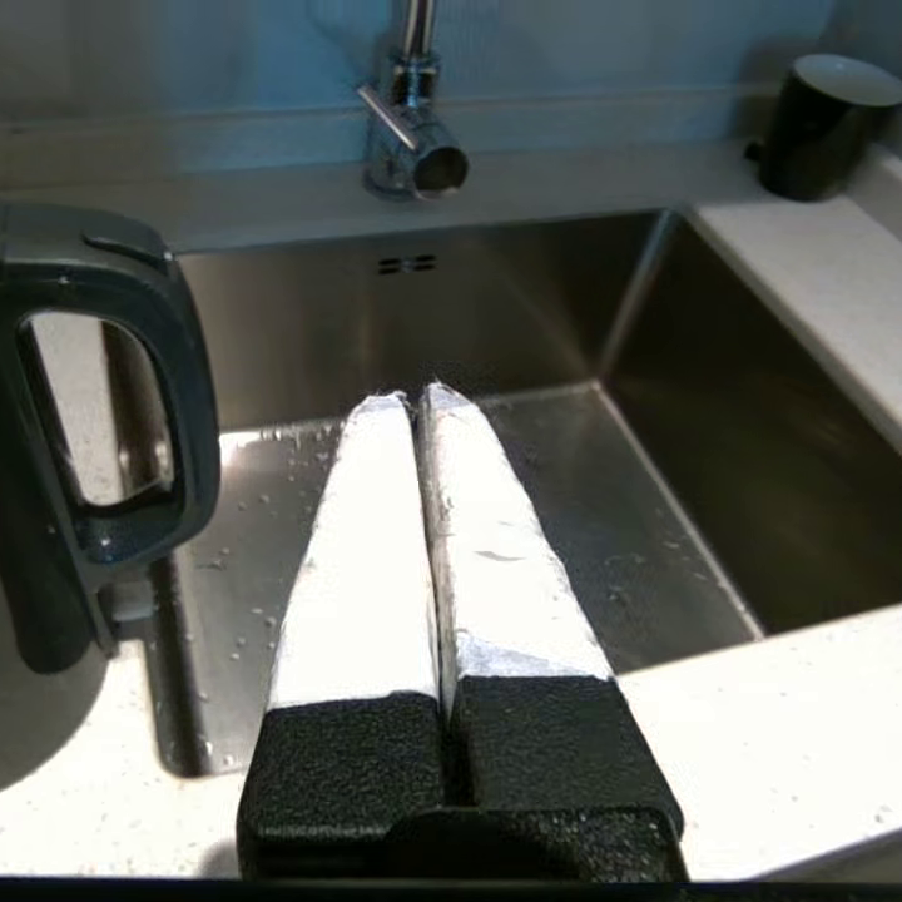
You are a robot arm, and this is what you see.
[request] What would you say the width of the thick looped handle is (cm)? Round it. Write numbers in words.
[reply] Six centimetres
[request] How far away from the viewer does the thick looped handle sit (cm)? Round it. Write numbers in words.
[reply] Twenty-three centimetres
